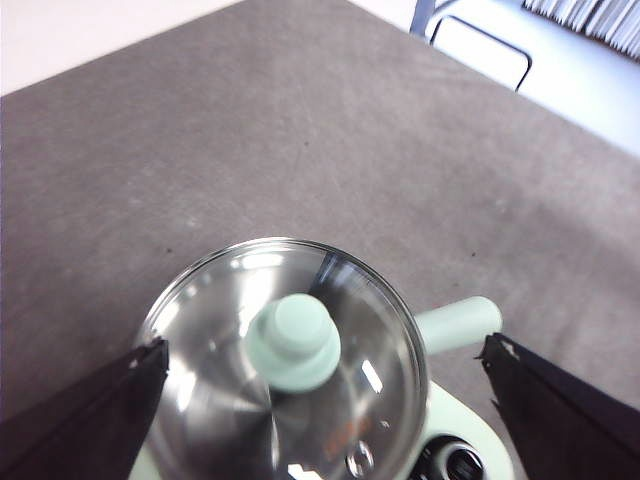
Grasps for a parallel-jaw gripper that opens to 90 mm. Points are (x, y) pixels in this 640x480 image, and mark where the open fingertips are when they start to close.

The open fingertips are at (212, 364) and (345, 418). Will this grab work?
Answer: No

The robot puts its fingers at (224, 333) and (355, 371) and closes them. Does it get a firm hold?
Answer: Yes

